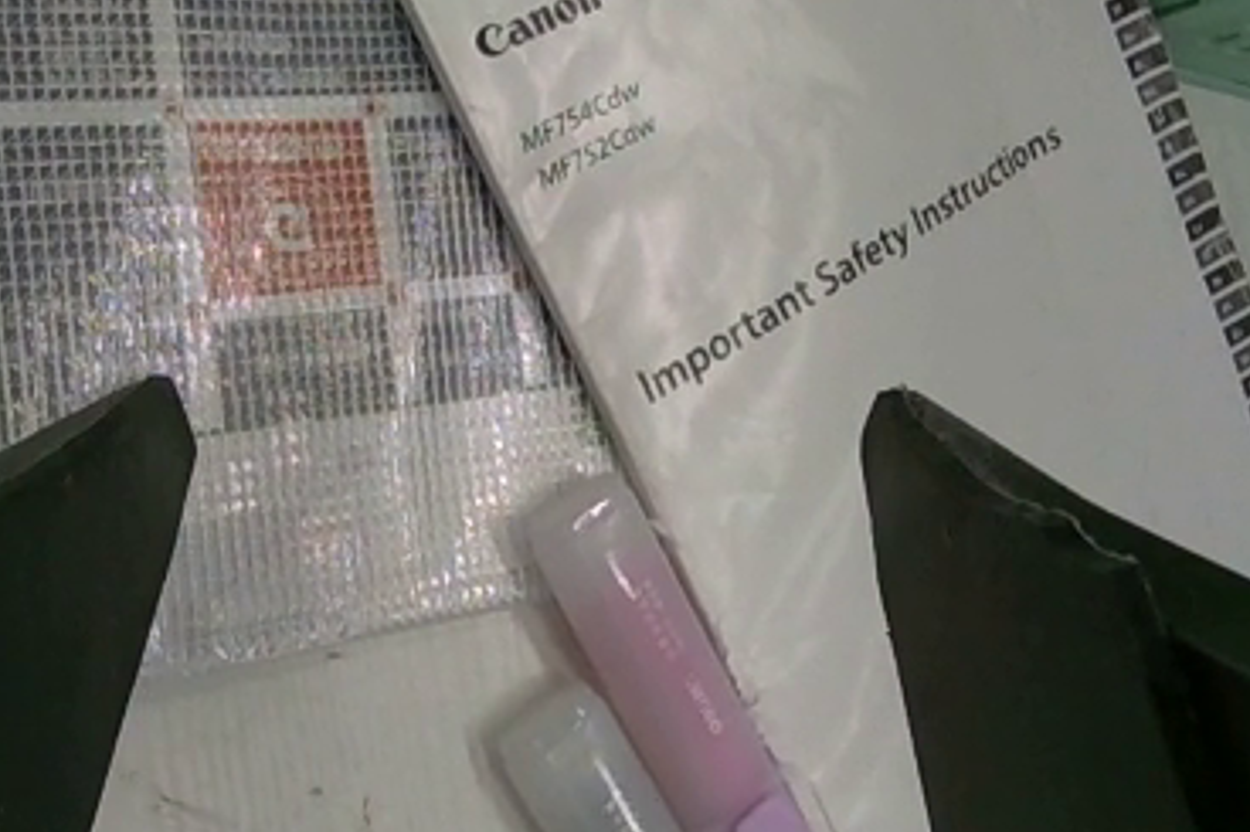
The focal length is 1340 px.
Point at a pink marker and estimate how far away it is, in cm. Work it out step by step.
Pixel: (602, 562)
Edges: (643, 762), (746, 708)
Apparent span = √((746 − 643)² + (762 − 708)²) = 116 px
Real span ≈ 2.4 cm
Distance from the camera = focal length × real span / apparent span = 1340 × 2.4 / 116 = 27.7 cm
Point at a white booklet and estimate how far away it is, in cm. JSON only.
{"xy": [823, 110], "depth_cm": 29.9}
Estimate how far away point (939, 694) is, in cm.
12.1
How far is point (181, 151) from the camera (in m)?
0.24
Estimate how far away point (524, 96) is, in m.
0.27
